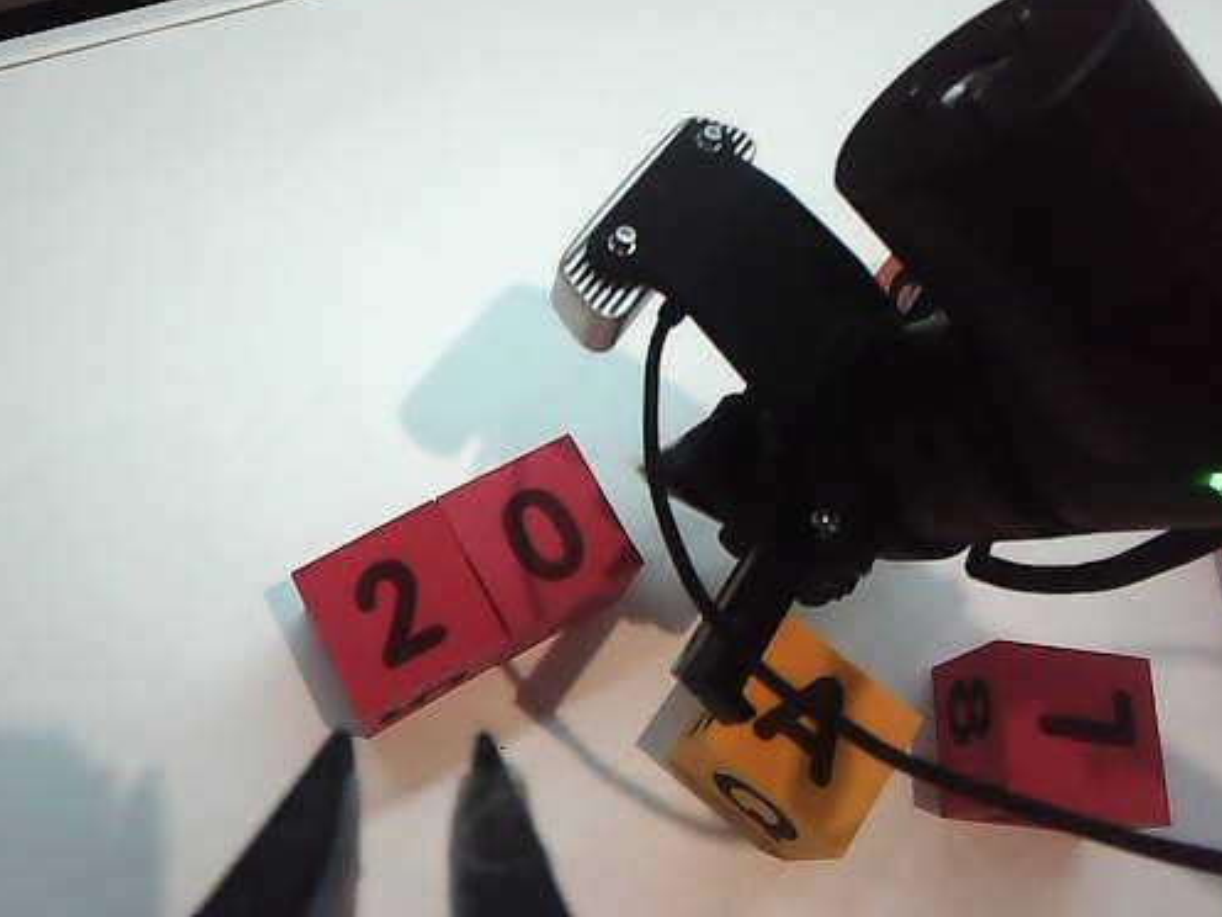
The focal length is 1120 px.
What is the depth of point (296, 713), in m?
0.378
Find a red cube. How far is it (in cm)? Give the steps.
Location: (397, 607)
Opposite edges: (359, 537), (441, 695)
Size in pixels = √((441 - 359)² + (695 - 537)²) = 178 px
Physical size ≈ 5.4 cm
Distance from the camera = focal length · physical size / size in pixels = 1120 · 5.4 / 178 = 34.0 cm
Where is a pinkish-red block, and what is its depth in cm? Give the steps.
Location: (1045, 721)
Opposite edges: (1045, 799), (1064, 648)
Size in pixels = √((1064 - 1045)² + (799 - 648)²) = 152 px
Physical size ≈ 4.7 cm
Distance from the camera = focal length · physical size / size in pixels = 1120 · 4.7 / 152 = 34.6 cm
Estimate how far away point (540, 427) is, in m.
0.431
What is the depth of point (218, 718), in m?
0.375
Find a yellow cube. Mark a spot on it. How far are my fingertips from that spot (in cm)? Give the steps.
Where the fingertips would meet: pixel (411, 776), depth ≈ 9.5 cm
Yellow cube: pixel (799, 787), depth ≈ 33.4 cm
Ahead = object depth - fingertip depth = 33.4 - 9.5 = 23.9 cm
Right of the fingertips ≈ 9.2 cm
Down from the fingertips ≈ 9.9 cm
Total distance = √(ahead² + right² + down²) = √(23.9² + 9.2² + 9.9²) = 27.5 cm
